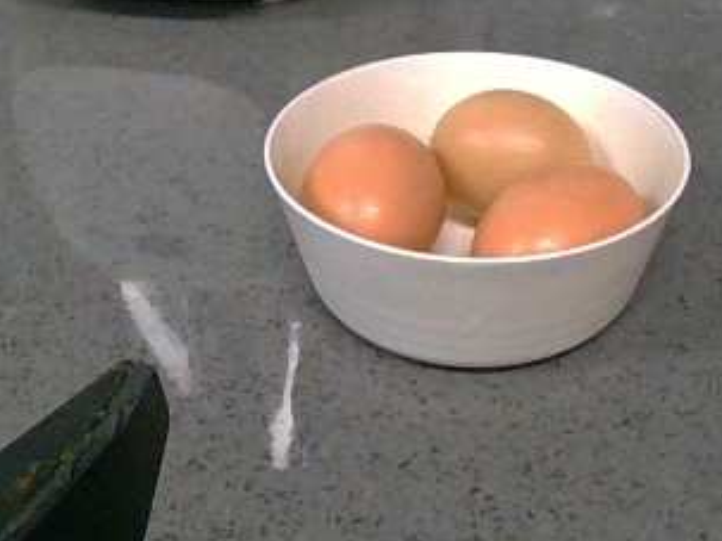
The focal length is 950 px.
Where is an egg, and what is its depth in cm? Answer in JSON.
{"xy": [377, 184], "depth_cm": 26.0}
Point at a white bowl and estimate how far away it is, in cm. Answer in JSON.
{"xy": [480, 275], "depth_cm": 22.0}
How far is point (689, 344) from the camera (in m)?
0.263
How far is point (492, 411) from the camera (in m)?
0.240
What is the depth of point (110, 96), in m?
0.396
